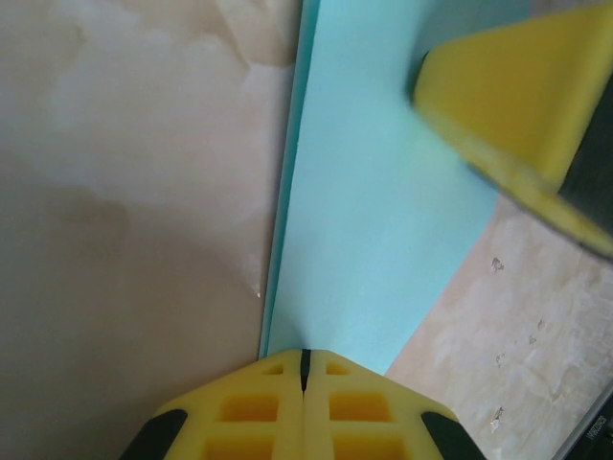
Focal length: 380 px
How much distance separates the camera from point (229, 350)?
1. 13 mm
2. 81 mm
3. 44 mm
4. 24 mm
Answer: 2
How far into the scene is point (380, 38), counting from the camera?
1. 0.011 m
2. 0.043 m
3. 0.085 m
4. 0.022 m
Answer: 3
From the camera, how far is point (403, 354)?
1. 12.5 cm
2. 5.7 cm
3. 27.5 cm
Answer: 1
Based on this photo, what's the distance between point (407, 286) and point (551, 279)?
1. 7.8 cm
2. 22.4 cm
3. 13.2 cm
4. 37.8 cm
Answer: 3
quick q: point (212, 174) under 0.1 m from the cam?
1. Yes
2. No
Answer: 1
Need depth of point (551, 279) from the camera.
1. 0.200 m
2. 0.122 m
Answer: 1
